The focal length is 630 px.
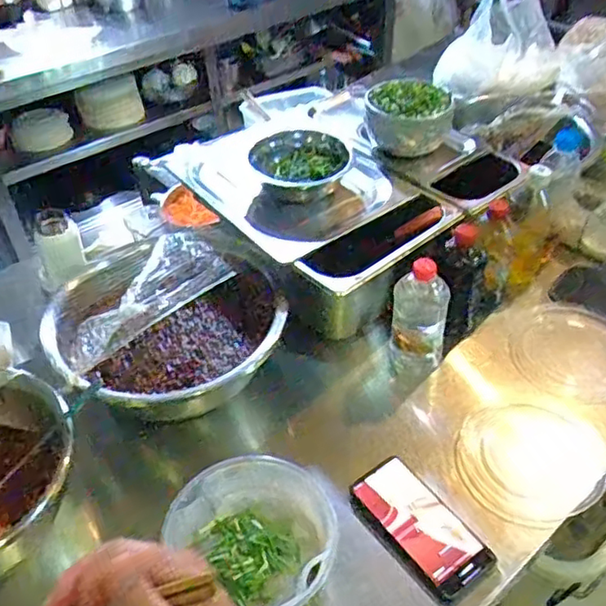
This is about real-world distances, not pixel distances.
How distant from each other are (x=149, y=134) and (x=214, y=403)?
1.84 meters

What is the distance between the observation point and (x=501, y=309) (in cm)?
94.3

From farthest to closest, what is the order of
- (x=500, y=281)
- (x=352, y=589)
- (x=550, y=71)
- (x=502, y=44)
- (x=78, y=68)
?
(x=78, y=68) → (x=502, y=44) → (x=550, y=71) → (x=500, y=281) → (x=352, y=589)

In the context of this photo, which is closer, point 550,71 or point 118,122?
point 550,71

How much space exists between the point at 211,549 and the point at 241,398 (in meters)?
0.30

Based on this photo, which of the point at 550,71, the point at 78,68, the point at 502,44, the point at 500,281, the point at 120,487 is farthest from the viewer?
the point at 78,68

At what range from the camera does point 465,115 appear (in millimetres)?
1279

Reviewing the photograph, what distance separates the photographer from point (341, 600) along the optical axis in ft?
2.19

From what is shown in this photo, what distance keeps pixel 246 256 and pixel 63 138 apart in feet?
5.92

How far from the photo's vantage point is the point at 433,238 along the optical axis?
875mm

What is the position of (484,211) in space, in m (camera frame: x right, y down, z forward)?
(0.251, -0.126, 0.873)

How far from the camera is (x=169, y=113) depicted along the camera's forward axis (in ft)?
8.08

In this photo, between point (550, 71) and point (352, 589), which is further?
point (550, 71)

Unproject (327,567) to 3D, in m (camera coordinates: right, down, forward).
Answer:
(0.023, 0.253, 0.605)

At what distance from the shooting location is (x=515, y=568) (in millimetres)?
712

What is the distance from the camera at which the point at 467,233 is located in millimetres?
890

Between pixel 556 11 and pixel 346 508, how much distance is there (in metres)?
1.94

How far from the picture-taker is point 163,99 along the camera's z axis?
2446 mm

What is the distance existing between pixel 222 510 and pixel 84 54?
219.1 cm

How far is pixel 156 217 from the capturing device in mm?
1140

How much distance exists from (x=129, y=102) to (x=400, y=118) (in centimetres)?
175.5

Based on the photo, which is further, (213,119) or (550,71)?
(213,119)

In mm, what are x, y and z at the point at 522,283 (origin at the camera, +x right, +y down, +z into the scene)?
(343, -30, 990)
